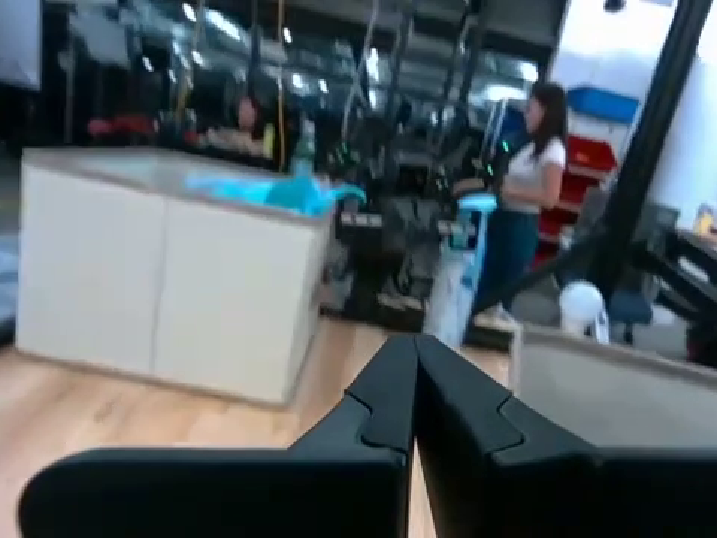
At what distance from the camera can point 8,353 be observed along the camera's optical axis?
0.521 metres

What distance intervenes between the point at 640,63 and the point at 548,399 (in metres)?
4.722

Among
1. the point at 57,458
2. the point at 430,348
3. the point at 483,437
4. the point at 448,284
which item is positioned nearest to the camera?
the point at 483,437

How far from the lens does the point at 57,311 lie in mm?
516

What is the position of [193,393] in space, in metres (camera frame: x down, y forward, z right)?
(0.132, 0.513, -0.175)

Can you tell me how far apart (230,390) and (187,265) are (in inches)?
5.54

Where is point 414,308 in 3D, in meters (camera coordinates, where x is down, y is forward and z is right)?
(0.066, 0.803, 0.093)

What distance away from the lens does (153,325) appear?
0.517 metres

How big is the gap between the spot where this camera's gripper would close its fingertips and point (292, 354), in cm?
42.6

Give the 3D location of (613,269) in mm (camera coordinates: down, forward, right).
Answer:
(1, 879, 470)

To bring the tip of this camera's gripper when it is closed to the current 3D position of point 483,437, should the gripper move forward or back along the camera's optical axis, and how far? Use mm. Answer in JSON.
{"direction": "back", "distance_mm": 46}

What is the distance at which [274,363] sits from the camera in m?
0.515

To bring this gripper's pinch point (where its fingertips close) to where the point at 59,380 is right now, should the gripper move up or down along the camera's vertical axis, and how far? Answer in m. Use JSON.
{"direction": "down", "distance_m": 0.092}

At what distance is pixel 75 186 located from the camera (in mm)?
498

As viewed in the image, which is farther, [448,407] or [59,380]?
[59,380]

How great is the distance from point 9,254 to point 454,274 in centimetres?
251.8

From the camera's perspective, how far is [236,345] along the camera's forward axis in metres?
0.515

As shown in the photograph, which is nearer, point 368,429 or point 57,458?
point 368,429

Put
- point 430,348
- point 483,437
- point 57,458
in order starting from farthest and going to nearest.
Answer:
point 57,458, point 430,348, point 483,437

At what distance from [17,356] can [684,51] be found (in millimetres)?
1029

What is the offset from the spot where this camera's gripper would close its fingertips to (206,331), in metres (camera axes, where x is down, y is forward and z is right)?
(0.045, 0.406, -0.173)

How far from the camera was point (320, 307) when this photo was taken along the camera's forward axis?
2.568ft

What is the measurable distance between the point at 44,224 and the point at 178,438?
0.879 ft

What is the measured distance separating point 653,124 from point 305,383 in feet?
2.340

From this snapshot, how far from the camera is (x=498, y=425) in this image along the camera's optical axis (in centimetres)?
6.5

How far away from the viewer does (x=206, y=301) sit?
1.676 feet

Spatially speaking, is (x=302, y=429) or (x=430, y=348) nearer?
(x=430, y=348)
